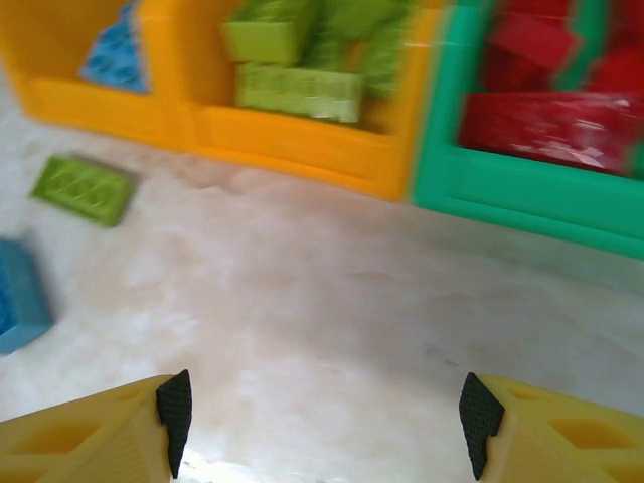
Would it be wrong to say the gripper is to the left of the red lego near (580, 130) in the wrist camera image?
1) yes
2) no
2
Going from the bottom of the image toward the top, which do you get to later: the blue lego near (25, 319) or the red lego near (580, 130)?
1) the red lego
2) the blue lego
1
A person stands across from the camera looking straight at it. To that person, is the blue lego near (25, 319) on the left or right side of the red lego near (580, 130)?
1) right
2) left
1
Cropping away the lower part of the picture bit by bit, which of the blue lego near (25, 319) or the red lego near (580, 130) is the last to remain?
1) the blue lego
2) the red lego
2
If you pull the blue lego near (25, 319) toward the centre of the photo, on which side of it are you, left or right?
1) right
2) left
1
